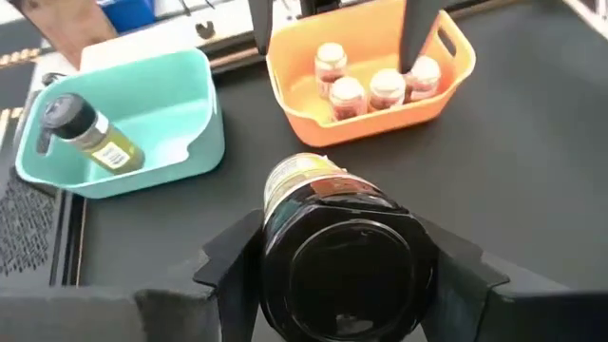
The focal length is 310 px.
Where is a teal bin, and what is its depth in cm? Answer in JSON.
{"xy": [153, 94], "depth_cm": 40.2}
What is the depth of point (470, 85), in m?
0.387
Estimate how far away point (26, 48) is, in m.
2.020
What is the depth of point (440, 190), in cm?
32.5
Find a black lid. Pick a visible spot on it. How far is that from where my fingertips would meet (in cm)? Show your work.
Where the fingertips would meet: pixel (335, 228), depth ≈ 11.0 cm
Black lid: pixel (68, 117), depth ≈ 29.5 cm
Ahead = object depth − fingertip depth = 29.5 − 11.0 = 18.5 cm
Right of the fingertips ≈ -24.0 cm
Down from the fingertips ≈ -7.4 cm
Distance = √(ahead² + right² + down²) = √(18.5² + (-24.0)² + (-7.4)²) = 31.2 cm
